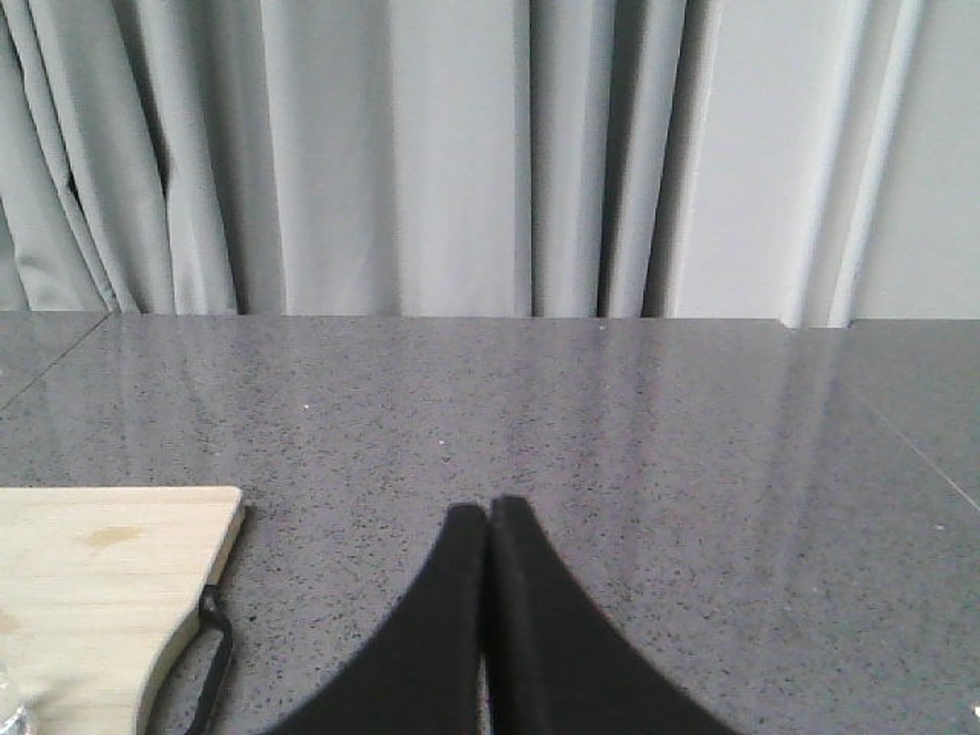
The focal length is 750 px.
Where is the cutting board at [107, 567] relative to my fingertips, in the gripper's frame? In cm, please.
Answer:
Move 19.5 centimetres to the left, 16.8 centimetres down and 22.6 centimetres forward.
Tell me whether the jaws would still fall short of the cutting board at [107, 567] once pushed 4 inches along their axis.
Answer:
Yes
